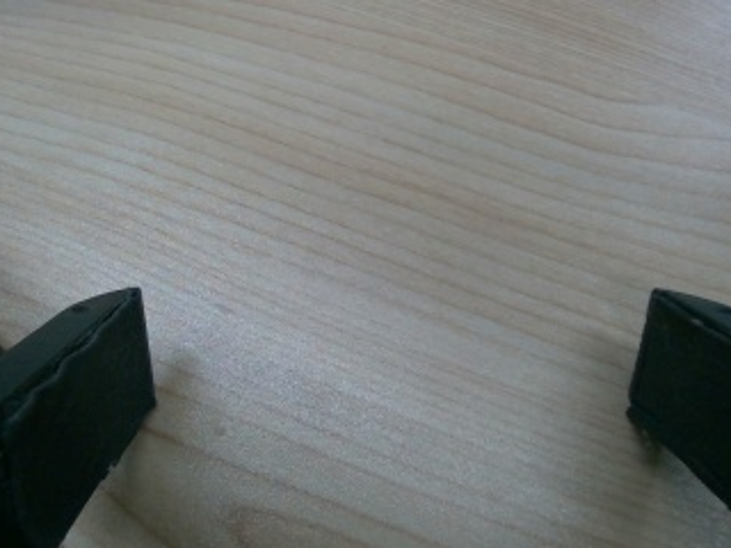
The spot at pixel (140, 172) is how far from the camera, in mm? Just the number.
117
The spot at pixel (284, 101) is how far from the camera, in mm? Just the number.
128
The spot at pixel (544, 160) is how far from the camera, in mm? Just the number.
122
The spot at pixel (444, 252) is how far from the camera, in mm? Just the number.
110
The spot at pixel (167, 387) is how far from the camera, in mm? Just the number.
94
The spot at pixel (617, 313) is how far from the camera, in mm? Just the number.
104
